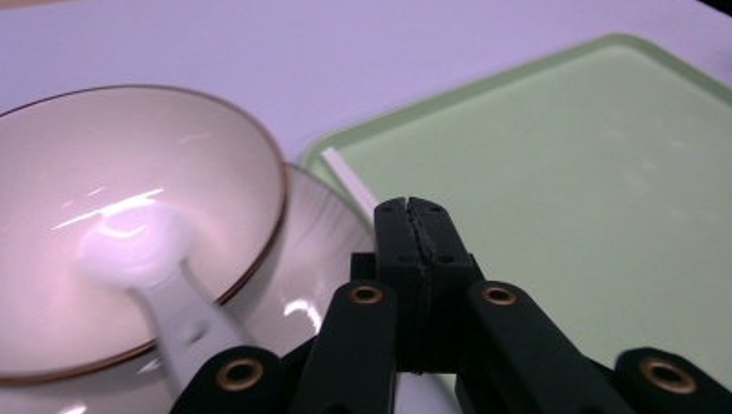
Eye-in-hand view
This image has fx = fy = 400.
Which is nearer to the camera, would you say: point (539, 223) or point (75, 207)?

Point (75, 207)

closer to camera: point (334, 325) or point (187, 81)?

Point (334, 325)

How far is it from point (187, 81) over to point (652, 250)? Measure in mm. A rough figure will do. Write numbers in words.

Three hundred twenty-six millimetres

